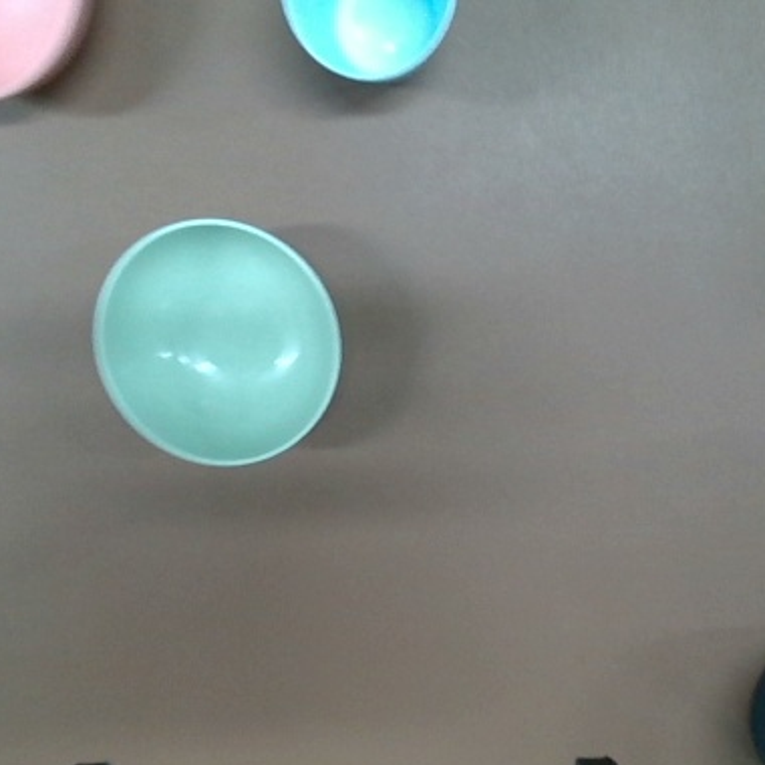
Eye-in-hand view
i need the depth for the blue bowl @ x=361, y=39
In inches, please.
about 16.4 in
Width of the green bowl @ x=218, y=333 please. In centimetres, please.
about 13.5 cm
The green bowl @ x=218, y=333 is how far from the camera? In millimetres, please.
about 467 mm
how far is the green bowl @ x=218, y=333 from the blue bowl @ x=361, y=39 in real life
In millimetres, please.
about 180 mm
